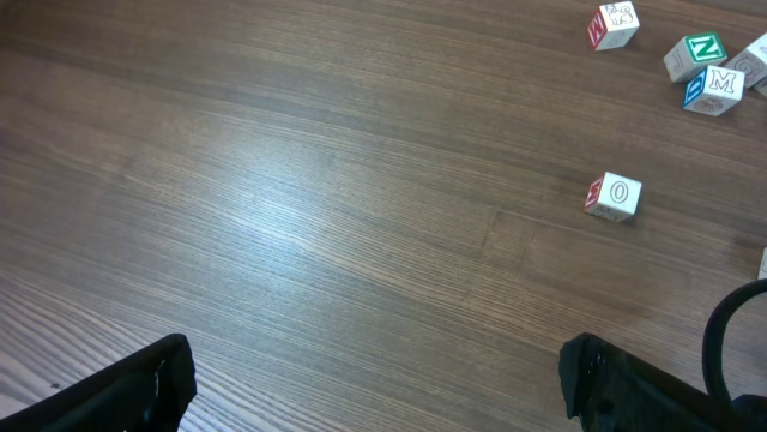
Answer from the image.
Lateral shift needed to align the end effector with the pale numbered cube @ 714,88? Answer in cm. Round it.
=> 29 cm to the right.
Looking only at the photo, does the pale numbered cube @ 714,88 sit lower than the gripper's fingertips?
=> No.
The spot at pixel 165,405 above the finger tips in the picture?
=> No.
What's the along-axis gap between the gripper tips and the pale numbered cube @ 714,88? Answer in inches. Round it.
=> 11 in.
